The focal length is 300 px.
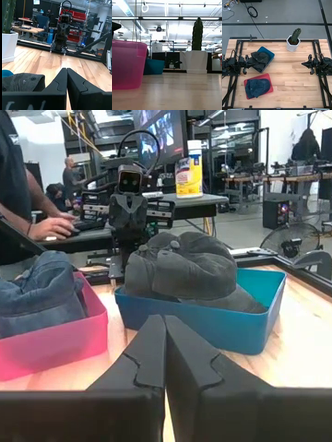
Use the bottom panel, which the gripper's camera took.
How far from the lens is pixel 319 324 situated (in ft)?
1.64

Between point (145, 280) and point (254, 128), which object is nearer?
point (145, 280)

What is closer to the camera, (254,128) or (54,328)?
(54,328)

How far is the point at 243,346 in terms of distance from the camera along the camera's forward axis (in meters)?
0.43

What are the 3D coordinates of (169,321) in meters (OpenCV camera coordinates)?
(0.001, 0.015, 0.098)

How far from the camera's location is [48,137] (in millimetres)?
4736

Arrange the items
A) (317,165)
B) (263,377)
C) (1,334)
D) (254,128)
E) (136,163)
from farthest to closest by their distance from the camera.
(254,128) > (317,165) > (136,163) > (1,334) > (263,377)

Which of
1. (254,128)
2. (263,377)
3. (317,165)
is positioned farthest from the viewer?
(254,128)

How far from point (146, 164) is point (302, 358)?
117.2cm

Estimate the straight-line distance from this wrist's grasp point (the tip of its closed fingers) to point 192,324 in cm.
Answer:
34.7

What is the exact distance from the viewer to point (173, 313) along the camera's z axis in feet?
1.50

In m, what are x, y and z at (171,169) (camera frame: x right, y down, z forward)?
(0.024, -0.477, 1.354)

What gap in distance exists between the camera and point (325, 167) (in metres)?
4.54

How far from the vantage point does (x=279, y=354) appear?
1.416ft

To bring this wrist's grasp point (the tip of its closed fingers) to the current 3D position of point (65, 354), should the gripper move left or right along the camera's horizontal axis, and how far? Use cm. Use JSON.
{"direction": "left", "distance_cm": 14.6}

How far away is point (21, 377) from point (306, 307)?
1.602ft

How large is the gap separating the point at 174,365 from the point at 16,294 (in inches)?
17.80

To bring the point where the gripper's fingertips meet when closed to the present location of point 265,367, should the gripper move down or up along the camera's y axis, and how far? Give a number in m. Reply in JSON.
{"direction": "down", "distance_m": 0.100}

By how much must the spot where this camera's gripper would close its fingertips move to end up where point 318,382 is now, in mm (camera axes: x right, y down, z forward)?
(180, 107, 262)

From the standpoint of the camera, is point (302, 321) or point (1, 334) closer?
point (1, 334)

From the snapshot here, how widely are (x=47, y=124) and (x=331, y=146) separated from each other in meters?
4.29

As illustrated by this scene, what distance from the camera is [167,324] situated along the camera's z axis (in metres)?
0.10

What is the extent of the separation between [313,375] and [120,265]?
21.31 inches

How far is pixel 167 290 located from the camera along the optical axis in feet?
1.49

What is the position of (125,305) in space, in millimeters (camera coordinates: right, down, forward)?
(-70, 51, 502)

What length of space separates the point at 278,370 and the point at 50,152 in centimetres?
533.0

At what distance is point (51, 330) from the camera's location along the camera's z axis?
39.9 centimetres
